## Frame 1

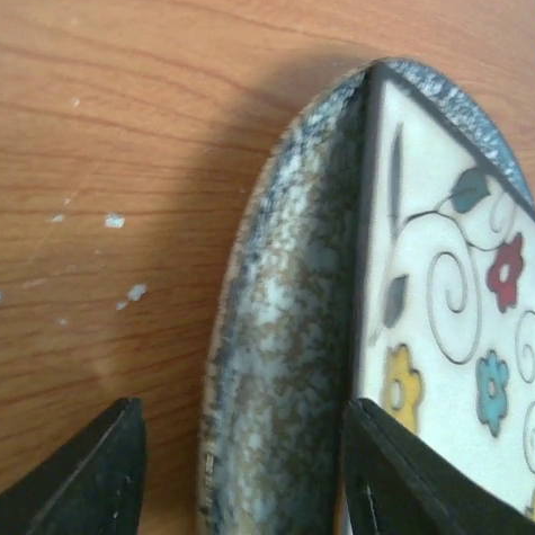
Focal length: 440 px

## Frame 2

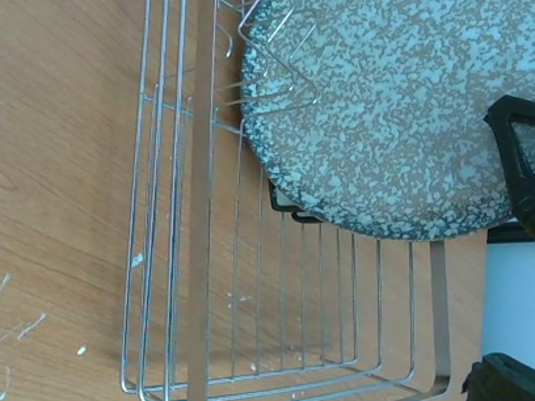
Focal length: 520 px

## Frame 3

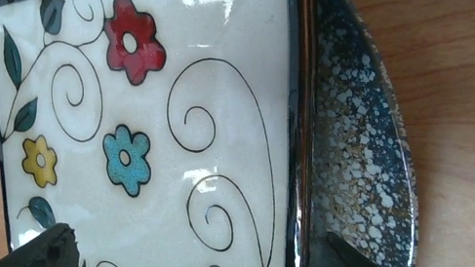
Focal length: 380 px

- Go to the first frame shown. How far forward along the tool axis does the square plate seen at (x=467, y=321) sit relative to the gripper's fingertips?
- Approx. 8.3 centimeters
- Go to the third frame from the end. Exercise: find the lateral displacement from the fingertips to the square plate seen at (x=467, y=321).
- Right: 9.2 centimeters
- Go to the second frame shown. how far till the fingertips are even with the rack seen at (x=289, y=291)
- Approx. 33.1 centimeters
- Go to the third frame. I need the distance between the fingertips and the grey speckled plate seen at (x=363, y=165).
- Approx. 7.3 centimeters
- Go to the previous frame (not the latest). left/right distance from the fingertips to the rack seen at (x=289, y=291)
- Right: 6.0 centimeters
